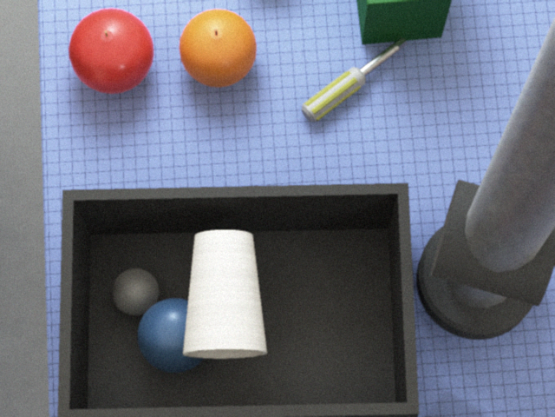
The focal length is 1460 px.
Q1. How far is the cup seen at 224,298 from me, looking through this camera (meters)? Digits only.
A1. 1.24

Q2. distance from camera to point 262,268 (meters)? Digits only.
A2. 1.36

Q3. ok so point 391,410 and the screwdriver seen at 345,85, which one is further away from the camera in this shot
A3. screwdriver seen at 345,85

